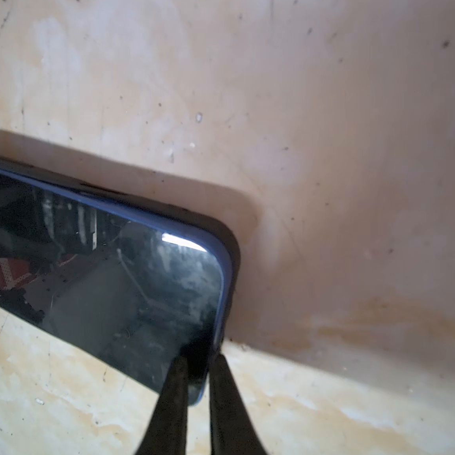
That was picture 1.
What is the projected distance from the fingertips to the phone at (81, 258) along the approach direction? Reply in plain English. I'd say 2.3 cm.
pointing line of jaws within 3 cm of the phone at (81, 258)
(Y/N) N.
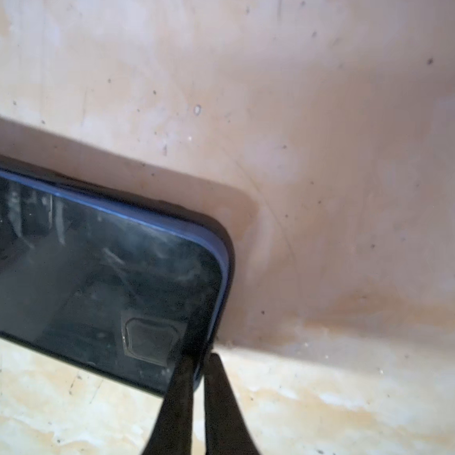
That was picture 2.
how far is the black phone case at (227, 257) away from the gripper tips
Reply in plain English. That's about 4.5 cm.
